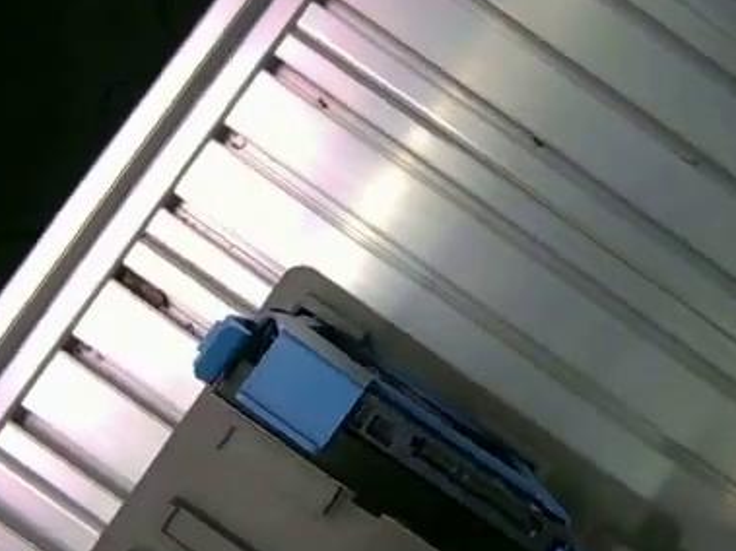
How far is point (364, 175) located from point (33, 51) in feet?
3.455

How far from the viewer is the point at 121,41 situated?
1229 millimetres

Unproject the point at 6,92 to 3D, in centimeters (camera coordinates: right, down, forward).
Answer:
(-55.1, -28.1, 123.7)

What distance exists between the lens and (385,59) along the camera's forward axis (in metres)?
0.368

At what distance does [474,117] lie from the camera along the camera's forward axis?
1.193 feet

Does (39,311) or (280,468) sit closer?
(280,468)

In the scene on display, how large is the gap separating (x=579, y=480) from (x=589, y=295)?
85 mm

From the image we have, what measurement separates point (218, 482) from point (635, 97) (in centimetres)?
26.3

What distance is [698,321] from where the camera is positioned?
0.350m

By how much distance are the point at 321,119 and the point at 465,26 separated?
0.267 feet

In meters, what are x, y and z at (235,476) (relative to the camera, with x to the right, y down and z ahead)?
(-0.058, 0.090, 0.348)

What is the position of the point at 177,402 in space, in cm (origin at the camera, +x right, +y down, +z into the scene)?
(-8.7, 5.9, 36.2)

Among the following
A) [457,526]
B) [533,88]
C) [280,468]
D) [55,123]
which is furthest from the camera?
[55,123]

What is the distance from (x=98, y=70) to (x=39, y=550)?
1006mm

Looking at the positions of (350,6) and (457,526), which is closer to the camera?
(457,526)

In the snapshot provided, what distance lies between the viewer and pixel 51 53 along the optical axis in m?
1.235

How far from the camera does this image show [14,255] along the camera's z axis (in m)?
1.224

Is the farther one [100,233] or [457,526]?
[100,233]

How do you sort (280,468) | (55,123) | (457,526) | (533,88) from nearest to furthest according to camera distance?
(457,526) → (280,468) → (533,88) → (55,123)

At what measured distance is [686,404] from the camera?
1.140 feet

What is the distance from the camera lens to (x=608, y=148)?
35.8cm

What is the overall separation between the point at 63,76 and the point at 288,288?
3.360 ft

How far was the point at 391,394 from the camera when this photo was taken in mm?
223
